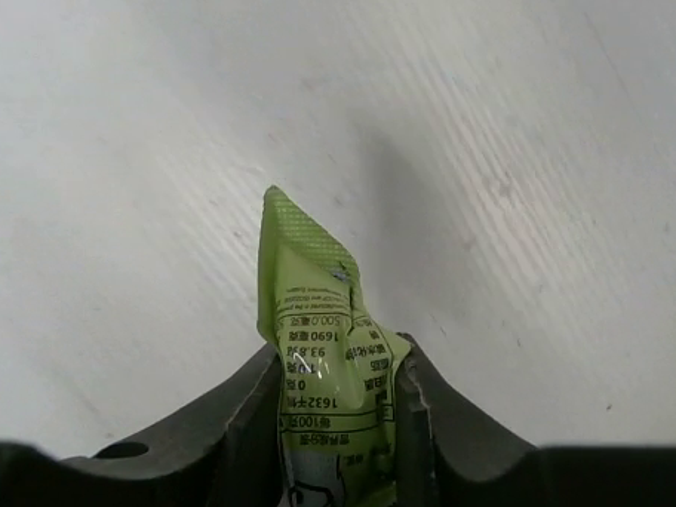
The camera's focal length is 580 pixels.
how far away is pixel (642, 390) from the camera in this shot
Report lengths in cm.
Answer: 21.0 cm.
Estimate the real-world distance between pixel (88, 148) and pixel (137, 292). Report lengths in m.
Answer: 0.055 m.
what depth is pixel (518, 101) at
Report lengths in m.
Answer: 0.197 m.
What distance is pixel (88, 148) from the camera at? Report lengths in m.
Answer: 0.216 m.
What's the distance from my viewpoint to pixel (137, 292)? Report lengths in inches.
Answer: 8.8 in.
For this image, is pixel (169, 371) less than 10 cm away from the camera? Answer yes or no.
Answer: No.
